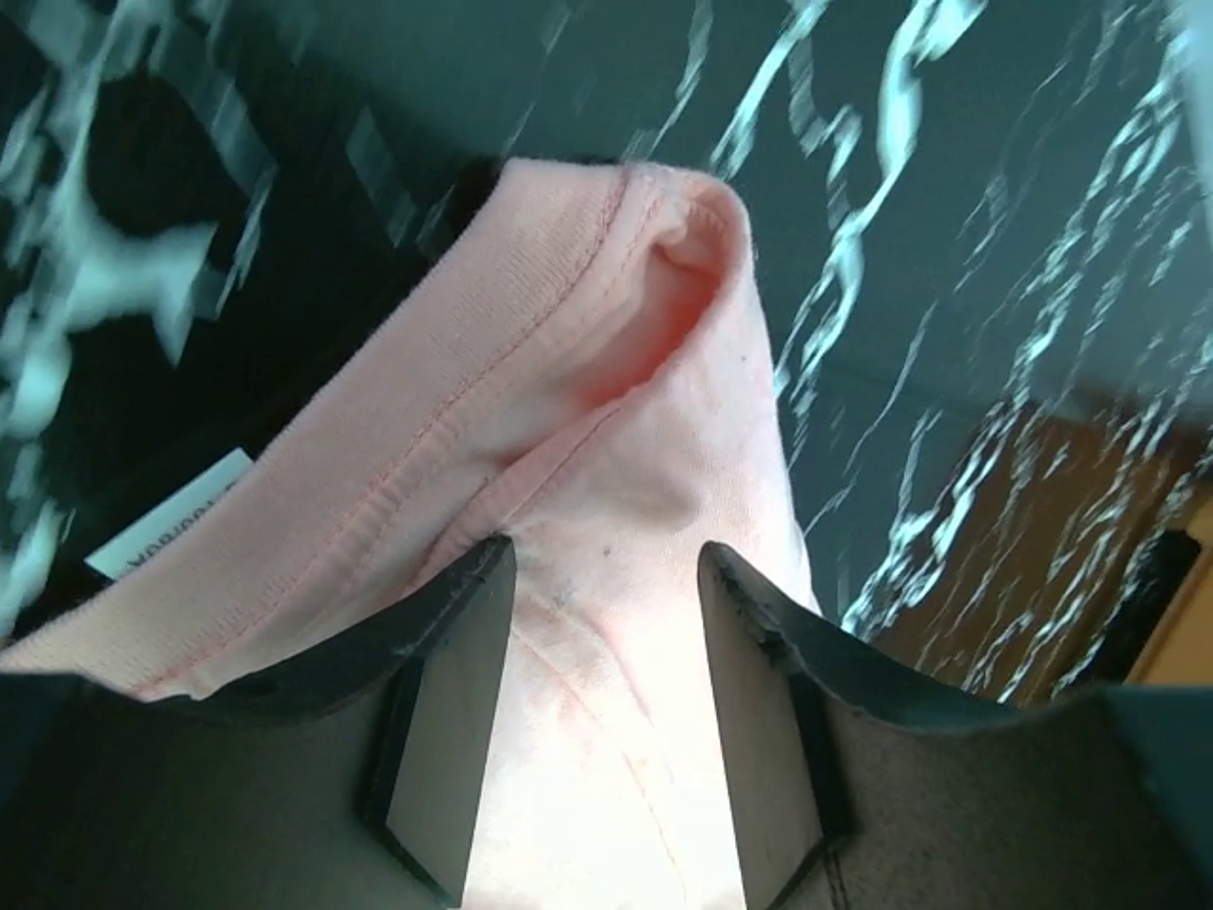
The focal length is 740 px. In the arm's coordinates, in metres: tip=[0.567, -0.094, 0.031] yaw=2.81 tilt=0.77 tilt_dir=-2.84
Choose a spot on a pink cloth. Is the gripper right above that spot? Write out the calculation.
Pink cloth: at (565, 393)
Spot straight below the gripper: (585, 547)
Gap right in the picture ~ -0.003 m
Gap up in the picture ~ 0.034 m
Picture right, in the arm's axes = (cos(yaw), sin(yaw)) = (cos(2.81), sin(2.81)) = (-0.946, 0.326)
Picture up, in the arm's axes = (-sin(yaw), cos(yaw)) = (-0.326, -0.946)
Move = gap right * picture right + gap up * picture up = -0.003 * (-0.946, 0.326) + 0.034 * (-0.326, -0.946) = (-0.008, -0.033) m
New position = tip + move = (0.567, -0.094) + (-0.008, -0.033) = (0.559, -0.127) m
Length of the move = sqrt((-0.008)**2 + (-0.033)**2) = 0.034 m
Lined up (within 0.02 m)? 0.034 >= 0.02, so no
